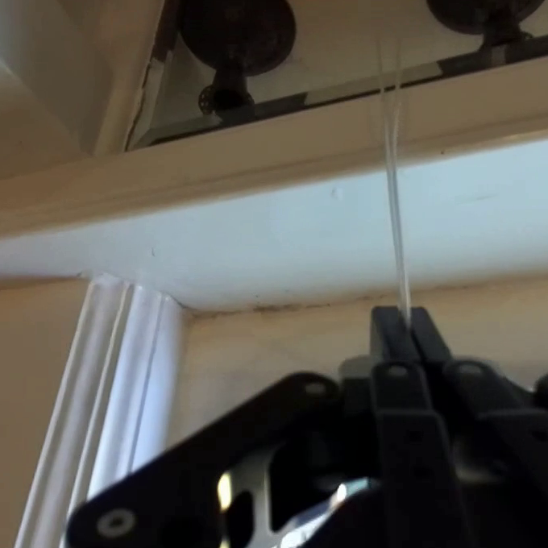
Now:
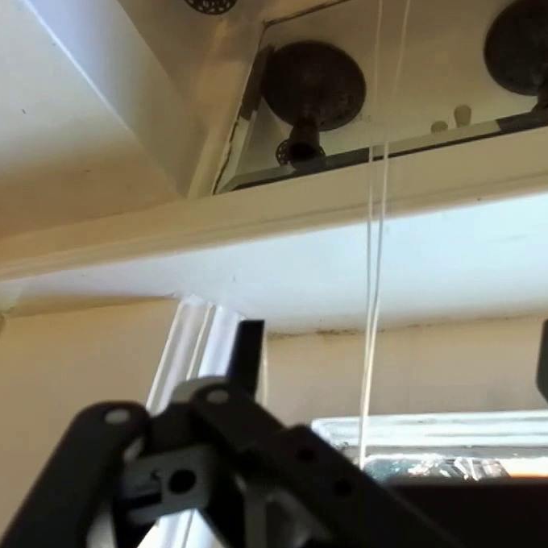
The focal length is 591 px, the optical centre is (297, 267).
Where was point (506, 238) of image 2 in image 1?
[470, 199]
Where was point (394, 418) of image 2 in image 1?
hidden
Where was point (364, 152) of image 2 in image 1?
[298, 99]
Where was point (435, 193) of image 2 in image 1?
[389, 147]
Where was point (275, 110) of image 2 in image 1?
[194, 50]
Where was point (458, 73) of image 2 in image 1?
[396, 9]
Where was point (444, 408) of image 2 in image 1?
hidden
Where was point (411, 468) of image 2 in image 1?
hidden
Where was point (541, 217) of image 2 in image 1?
[511, 173]
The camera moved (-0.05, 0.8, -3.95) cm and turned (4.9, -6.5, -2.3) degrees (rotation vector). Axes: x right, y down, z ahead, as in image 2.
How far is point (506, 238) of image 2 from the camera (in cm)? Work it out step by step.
Same point in image 1: (470, 199)
Lens distortion: small
Without the rotation = (470, 199) rotated by (-4.9, 6.5, 2.3) degrees = (546, 257)
Shift in x = 546 - 506 = 40 px
Pixels from centre = 546 - 297 = 249 px
Depth = (focal length · move right - pixels from centre · move ahead) / shift = (591 · (-0.05) - 249 · (-3.95)) / 40 = (-29.55 - (-983.55)) / 40 = 954 / 40 = 23.9 cm
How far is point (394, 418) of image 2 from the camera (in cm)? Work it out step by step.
Same point in image 1: hidden, so can't triangulate
Depth ≈ 27.8 cm
